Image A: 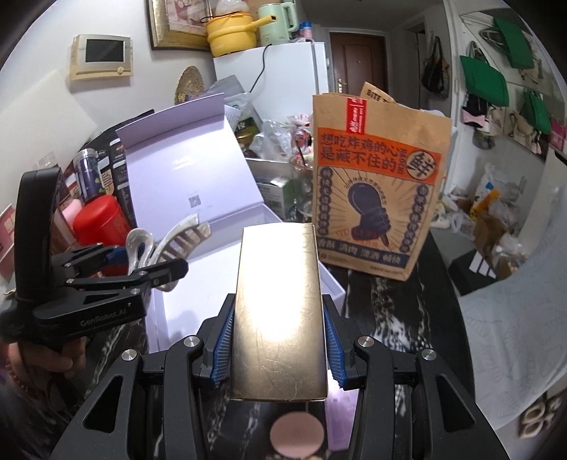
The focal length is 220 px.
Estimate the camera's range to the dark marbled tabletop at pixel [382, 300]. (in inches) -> 10.4 inches
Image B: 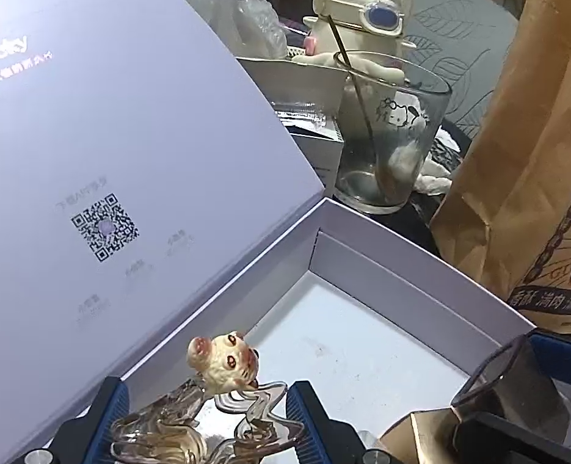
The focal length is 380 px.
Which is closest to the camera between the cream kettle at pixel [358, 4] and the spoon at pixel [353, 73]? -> the spoon
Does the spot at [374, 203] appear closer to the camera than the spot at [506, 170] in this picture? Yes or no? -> no
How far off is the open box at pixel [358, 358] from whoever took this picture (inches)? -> 7.6 inches
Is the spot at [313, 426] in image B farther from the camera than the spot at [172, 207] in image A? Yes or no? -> no
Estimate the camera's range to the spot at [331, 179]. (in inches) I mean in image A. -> 9.6 inches
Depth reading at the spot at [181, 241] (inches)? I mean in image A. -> 7.2 inches
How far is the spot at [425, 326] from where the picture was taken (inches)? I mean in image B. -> 7.8 inches
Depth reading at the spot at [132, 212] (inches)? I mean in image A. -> 14.8 inches
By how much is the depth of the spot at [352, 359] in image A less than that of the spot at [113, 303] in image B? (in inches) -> 1.7 inches
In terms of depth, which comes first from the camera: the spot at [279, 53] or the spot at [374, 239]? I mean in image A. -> the spot at [374, 239]
